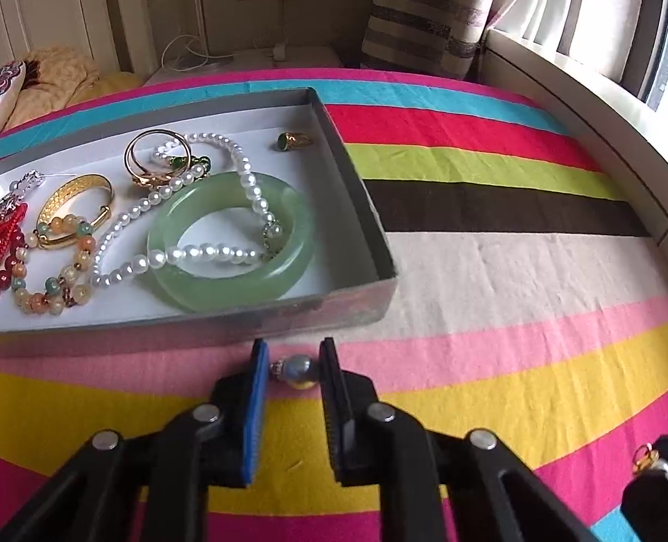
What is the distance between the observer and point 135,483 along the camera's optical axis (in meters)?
0.06

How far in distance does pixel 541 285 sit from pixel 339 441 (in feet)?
0.49

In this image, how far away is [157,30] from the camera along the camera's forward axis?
683mm

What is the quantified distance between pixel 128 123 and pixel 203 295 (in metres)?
0.17

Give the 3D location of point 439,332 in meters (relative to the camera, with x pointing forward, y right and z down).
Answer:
(0.142, 0.047, 0.027)

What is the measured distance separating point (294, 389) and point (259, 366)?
0.090 feet

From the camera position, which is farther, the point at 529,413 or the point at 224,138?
the point at 224,138

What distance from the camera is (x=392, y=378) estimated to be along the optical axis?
0.13 meters

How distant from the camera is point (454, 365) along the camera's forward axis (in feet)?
0.44

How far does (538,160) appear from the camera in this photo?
0.25 metres

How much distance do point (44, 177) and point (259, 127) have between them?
185 millimetres

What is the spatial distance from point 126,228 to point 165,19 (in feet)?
3.05

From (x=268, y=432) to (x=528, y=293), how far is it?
0.14 meters

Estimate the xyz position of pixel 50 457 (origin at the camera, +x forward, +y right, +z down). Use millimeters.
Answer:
(86, -117, 81)

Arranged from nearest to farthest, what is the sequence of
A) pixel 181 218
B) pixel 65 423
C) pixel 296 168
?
pixel 65 423
pixel 181 218
pixel 296 168

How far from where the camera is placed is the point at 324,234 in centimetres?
16.7

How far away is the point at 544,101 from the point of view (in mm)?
343

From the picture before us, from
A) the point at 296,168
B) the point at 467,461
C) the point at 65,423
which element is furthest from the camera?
the point at 296,168

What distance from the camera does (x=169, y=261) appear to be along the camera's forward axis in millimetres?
122

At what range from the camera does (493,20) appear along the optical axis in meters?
0.38

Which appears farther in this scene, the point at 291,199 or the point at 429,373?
the point at 291,199

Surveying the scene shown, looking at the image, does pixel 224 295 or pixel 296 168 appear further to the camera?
pixel 296 168

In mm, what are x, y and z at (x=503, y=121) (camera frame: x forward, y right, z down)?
(288, 179, -151)
